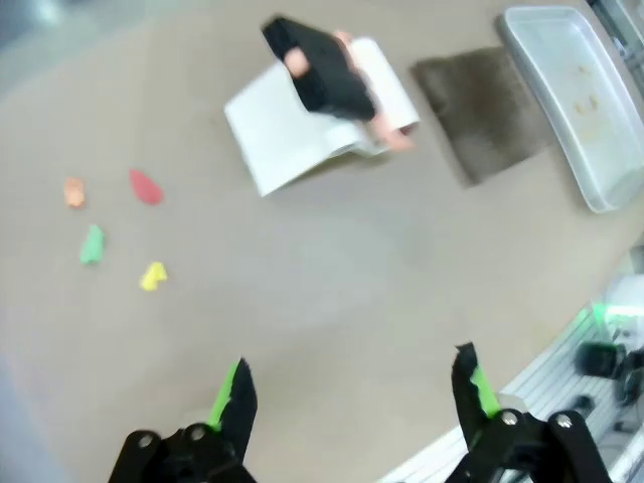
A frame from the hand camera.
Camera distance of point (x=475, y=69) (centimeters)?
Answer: ~42.5 cm
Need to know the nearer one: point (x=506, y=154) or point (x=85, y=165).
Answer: point (x=85, y=165)
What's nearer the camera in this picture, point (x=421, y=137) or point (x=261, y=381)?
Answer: point (x=261, y=381)
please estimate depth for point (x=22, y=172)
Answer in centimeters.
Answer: ~28.7 cm
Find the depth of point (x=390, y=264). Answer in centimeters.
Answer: ~38.0 cm
